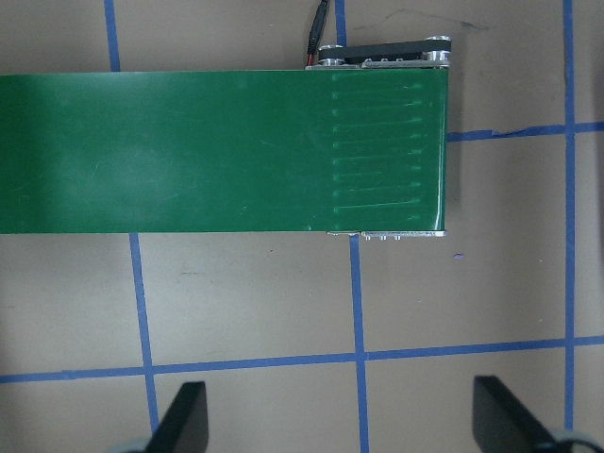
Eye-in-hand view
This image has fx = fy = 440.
camera to pixel (x=550, y=285) distance pls -> Approximately 487 mm
Quick one: depth of pixel (x=277, y=241)? -> Approximately 484 mm
How far is pixel (x=23, y=405) from me, looking through this camera? -> Approximately 510 mm
What's the camera depth reading for pixel (x=240, y=92)? -> Approximately 399 mm
